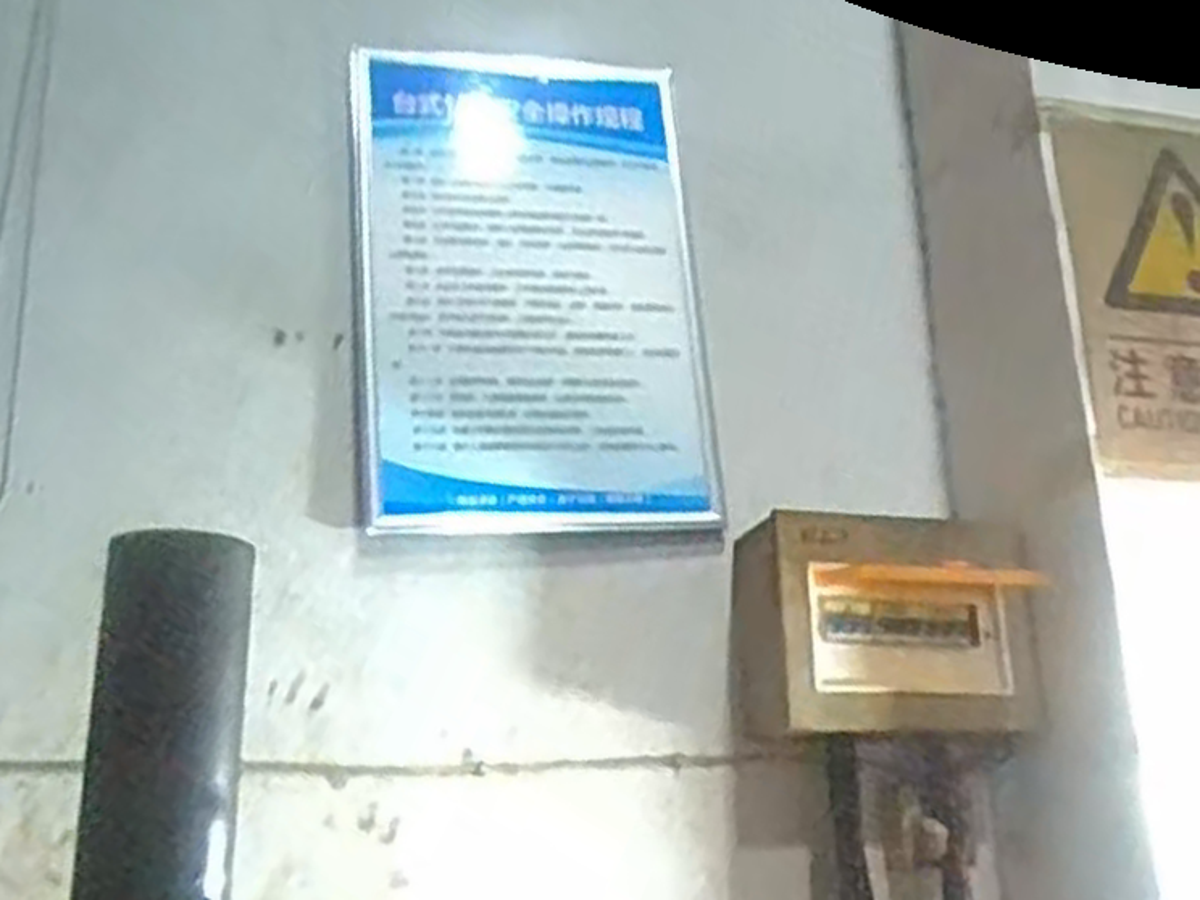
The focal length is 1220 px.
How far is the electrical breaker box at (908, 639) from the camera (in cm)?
131.0
